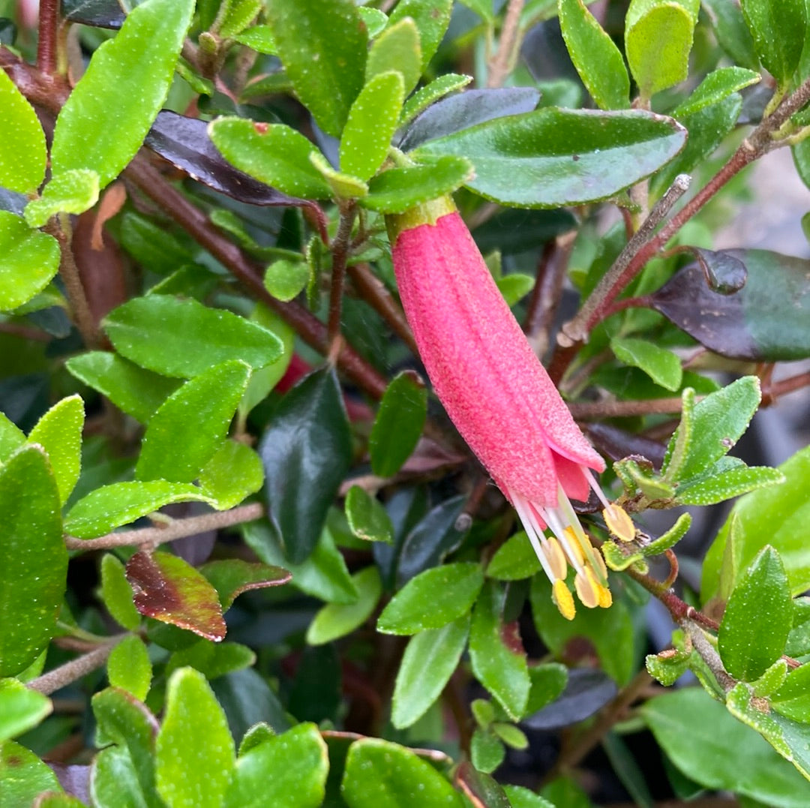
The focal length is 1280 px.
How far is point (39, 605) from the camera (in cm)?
10.8
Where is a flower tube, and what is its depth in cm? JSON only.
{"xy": [500, 395], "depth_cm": 11.2}
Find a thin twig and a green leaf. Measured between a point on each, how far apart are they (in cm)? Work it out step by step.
Thin twig: pixel (170, 530), depth ≈ 12.4 cm
Green leaf: pixel (562, 153), depth ≈ 11.1 cm
Offset in the image plane ≈ 5.0 cm
Depth offset = 12.4 − 11.1 = 1.3 cm
Distance = √(offset in the image plane² + depth offset²) = √(5.0² + 1.3²) = 5.2 cm
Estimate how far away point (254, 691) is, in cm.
14.4
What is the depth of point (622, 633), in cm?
16.4
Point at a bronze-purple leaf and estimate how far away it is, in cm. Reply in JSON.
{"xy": [209, 161], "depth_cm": 11.7}
